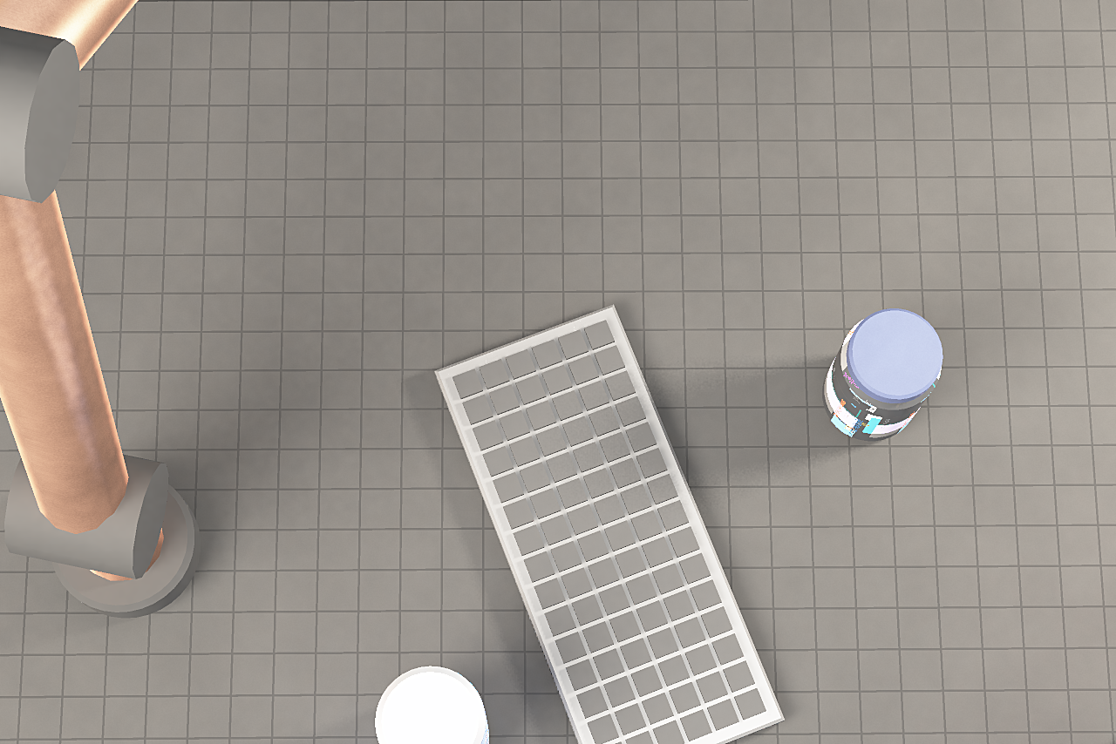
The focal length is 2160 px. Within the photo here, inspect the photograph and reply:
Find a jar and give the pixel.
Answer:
[882, 375]

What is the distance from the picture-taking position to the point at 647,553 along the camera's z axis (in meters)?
1.424

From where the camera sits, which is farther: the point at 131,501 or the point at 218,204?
the point at 218,204

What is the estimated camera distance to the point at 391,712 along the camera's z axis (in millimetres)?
1292

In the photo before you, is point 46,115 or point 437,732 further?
point 437,732

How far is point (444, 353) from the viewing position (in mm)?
1474

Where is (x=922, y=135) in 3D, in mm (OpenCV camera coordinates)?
(255, -166, 1518)

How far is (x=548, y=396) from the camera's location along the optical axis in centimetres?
145.3

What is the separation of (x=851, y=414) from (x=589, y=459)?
17.5cm

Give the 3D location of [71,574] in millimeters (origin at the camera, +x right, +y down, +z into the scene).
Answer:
(-314, 131, 1397)

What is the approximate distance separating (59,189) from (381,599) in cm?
36.6

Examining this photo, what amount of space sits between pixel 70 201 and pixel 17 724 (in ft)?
1.179

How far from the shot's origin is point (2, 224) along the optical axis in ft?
3.193

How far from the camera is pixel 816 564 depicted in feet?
4.727

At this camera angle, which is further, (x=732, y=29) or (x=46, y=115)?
(x=732, y=29)

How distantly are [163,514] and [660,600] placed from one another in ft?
1.077

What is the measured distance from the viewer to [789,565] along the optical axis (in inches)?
56.70

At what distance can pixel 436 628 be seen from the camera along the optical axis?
1.427 meters
